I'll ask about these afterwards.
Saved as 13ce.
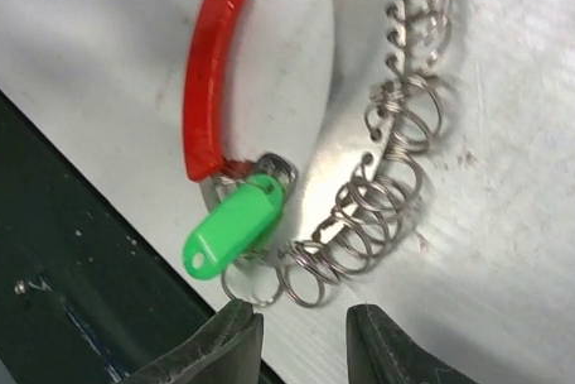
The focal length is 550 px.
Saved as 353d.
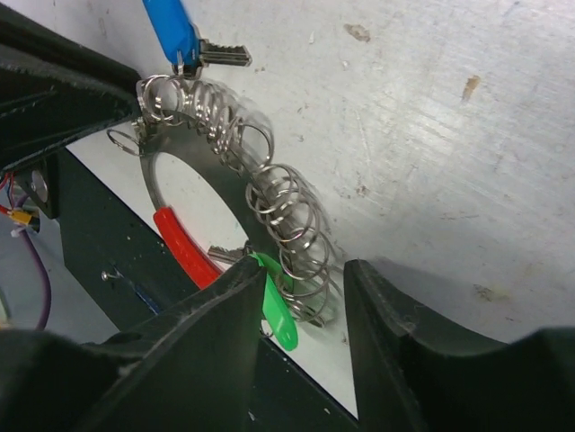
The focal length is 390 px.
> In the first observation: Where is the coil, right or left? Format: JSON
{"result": "right"}
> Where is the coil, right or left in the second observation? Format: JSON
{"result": "left"}
